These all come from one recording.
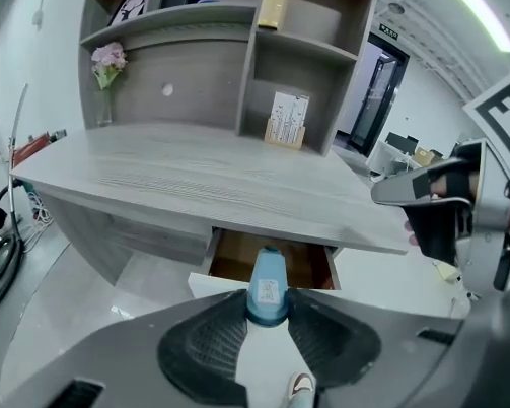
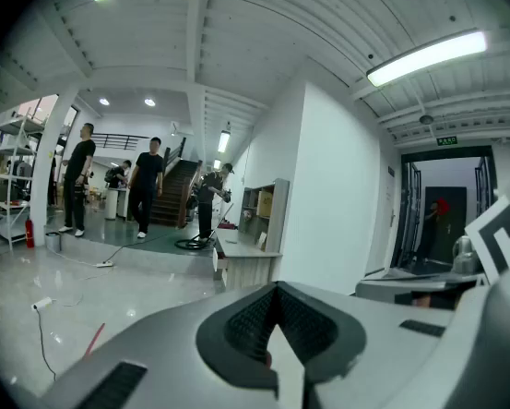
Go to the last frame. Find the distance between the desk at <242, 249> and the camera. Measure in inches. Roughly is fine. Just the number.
42

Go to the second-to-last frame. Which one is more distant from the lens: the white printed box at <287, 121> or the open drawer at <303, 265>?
white printed box

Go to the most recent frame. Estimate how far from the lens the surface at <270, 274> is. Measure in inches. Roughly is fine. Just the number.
44

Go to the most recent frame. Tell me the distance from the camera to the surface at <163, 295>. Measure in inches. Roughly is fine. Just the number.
48

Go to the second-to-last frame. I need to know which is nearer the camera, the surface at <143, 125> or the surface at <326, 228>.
surface at <326, 228>

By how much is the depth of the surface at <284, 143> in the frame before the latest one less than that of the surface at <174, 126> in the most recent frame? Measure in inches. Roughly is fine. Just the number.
139

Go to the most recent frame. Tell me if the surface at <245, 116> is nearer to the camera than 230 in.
yes

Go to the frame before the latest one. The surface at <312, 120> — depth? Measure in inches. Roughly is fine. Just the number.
18

